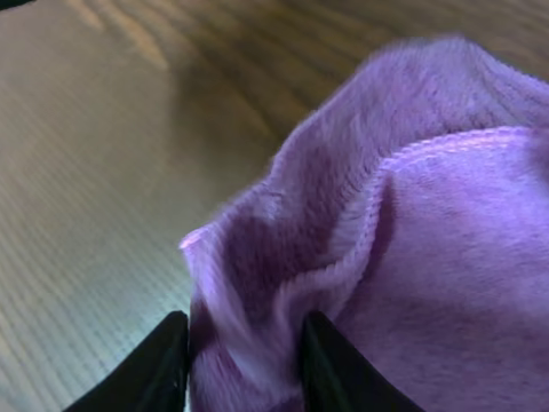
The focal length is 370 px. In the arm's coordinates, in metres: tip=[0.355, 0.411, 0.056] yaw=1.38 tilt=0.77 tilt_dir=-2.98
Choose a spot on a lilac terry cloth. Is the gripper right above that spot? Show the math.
Lilac terry cloth: at (419, 227)
Going straight down, the gripper lands at: (289, 330)
Gap right in the picture ≈ 0.050 m
Gap up in the picture ≈ 0.036 m
Picture right, in the arm's axes = (cos(yaw), sin(yaw)) = (cos(1.38), sin(1.38)) = (0.190, 0.982)
Picture up, in the arm's axes = (-sin(yaw), cos(yaw)) = (-0.982, 0.190)
Move = gap right × picture right + gap up × picture up = 0.050 × (0.190, 0.982) + 0.036 × (-0.982, 0.190) = (-0.026, 0.056) m
Target = tip + move = (0.355, 0.411) + (-0.026, 0.056) = (0.329, 0.467) m
Length of the move = √((-0.026)² + 0.056²) = 0.062 m
Lined up (within 0.02 m)? 0.062 ≥ 0.02, so no
